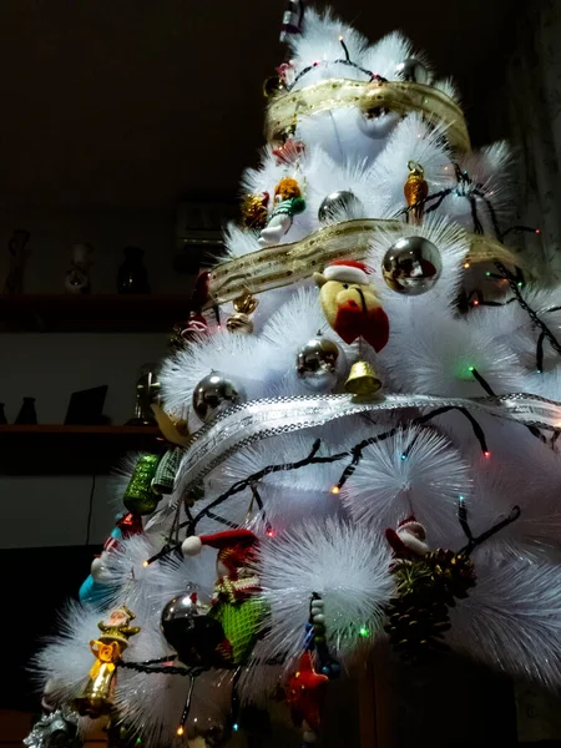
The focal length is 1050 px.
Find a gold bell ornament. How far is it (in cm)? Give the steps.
Pixel: (106, 663)
Edge pixels: (89, 716), (124, 607)
Span in the image = sqrt((124 - 89)^2 + (716 - 607)^2) = 114 px
True span ≈ 11.1 cm
Depth = focal length * true span / span in the image = 1050 * 11.1 / 114 = 102.2 cm
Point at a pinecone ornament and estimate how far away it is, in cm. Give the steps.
Pixel: (423, 591)
Edge pixels: (420, 661), (421, 525)
Span in the image = sqrt((421 - 420)^2 + (661 - 525)^2) = 136 px
True span ≈ 11.4 cm
Depth = focal length * true span / span in the image = 1050 * 11.4 / 136 = 88.0 cm
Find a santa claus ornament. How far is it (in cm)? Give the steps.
Pixel: (354, 316)
Edge pixels: (340, 259), (373, 393)
Span in the image = sqrt((373 - 340)^2 + (393 - 259)^2) = 138 px
True span ≈ 13.4 cm
Depth = focal length * true span / span in the image = 1050 * 13.4 / 138 = 102.0 cm
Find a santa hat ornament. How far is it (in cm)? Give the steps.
Pixel: (226, 546)
Edge pixels: (182, 542), (256, 550)
Span in the image = sqrt((256 - 182)^2 + (550 - 542)^2) = 74 px
True span ≈ 6.9 cm
Depth = focal length * true span / span in the image = 1050 * 6.9 / 74 = 97.9 cm
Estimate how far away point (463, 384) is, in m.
1.04
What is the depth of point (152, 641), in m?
1.06
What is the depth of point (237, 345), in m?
1.15
